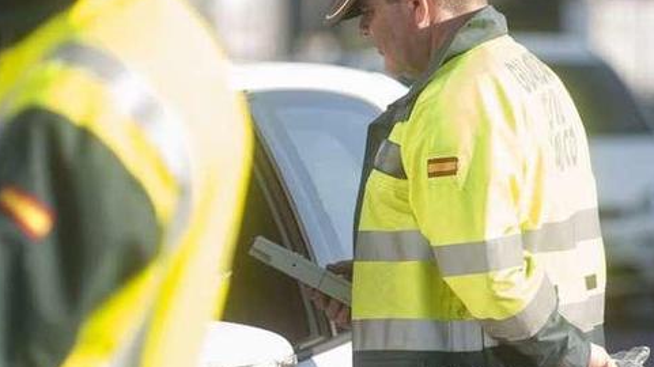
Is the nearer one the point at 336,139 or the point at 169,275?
the point at 169,275

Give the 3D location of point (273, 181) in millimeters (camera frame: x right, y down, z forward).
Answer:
(-98, -4, 9527)

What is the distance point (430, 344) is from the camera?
8.61 m

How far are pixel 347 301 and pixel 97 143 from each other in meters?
4.20

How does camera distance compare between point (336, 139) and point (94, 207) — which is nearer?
point (94, 207)

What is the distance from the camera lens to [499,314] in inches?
331

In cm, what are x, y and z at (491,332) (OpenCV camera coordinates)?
(27, 25, 850)

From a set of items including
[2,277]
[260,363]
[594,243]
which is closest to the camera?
[2,277]

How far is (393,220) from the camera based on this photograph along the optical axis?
8624 millimetres

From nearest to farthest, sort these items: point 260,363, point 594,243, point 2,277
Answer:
point 2,277
point 260,363
point 594,243

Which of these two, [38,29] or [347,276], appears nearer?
[38,29]

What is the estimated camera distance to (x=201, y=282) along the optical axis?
17.2ft

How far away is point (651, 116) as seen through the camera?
3257cm

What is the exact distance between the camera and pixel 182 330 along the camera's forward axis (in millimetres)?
5233

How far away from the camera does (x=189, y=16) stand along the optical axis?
213 inches

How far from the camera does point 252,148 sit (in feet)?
31.3

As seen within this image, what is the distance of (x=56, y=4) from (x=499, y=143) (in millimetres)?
3193

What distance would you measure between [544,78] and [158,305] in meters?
3.79

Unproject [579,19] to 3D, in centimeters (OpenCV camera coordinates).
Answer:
(338, -219, 6879)

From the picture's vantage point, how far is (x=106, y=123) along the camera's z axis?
16.3 feet

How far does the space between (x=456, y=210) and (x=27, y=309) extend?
11.5 ft

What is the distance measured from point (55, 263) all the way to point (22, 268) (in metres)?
0.05

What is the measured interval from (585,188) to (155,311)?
388 centimetres
